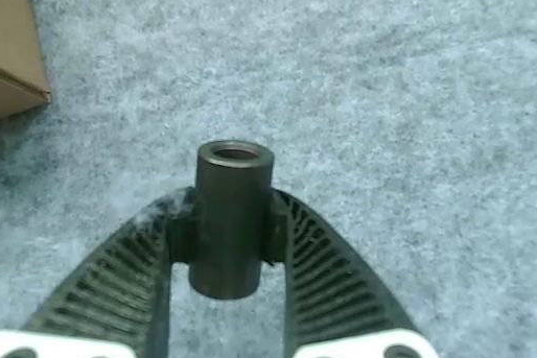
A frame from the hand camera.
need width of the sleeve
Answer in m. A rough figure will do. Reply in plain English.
The breadth of the sleeve is about 0.02m.
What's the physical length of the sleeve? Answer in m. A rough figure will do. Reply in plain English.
A ruler laid along the sleeve would read about 0.04m.
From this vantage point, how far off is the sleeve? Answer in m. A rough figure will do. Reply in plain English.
In this image, the depth of the sleeve is roughly 0.11m.
